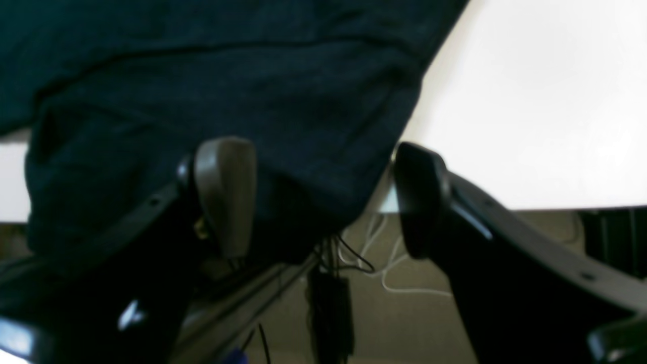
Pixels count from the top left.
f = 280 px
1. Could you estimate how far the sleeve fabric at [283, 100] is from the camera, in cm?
11.5cm.
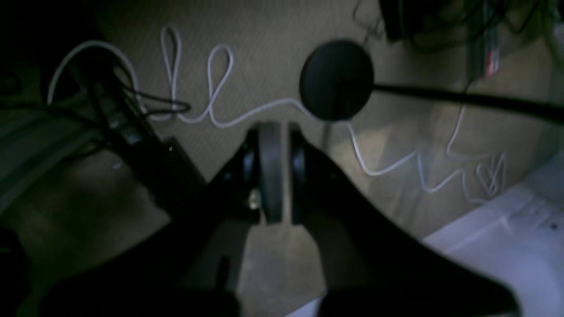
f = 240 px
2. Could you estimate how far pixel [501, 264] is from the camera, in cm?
104.4cm.
